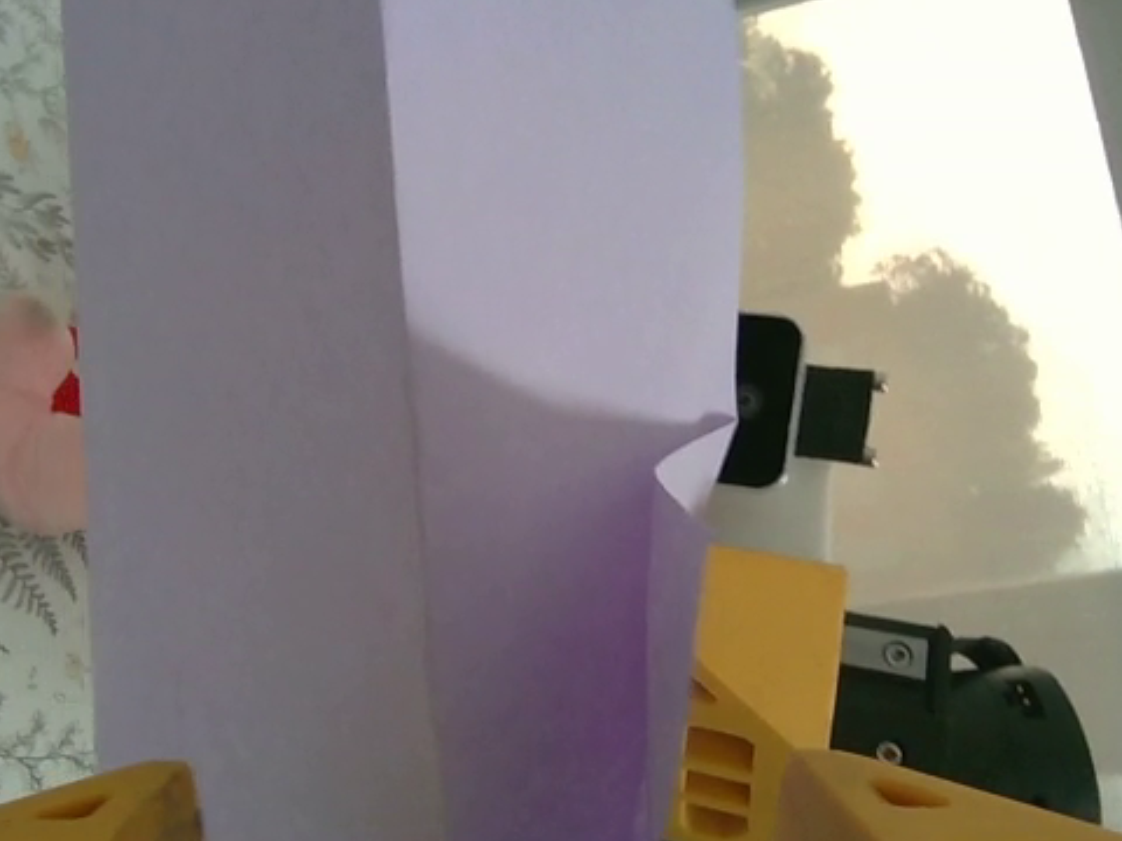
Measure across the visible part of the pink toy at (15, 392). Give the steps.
Actual size ≈ 8.7 cm
Edges: (9, 298), (26, 529)
Size in the image = √((26 − 9)² + (529 − 298)²) = 232 px
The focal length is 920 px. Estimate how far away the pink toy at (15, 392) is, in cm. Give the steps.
Depth = focal length × actual size ÷ size in the image = 920 × 8.7 ÷ 232 = 34.5 cm
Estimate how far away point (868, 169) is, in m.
0.794
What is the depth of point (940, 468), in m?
0.753
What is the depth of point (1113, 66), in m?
0.755
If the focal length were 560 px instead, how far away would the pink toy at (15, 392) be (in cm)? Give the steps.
Depth = focal length × actual size ÷ size in the image = 560 × 8.7 ÷ 232 = 21.0 cm
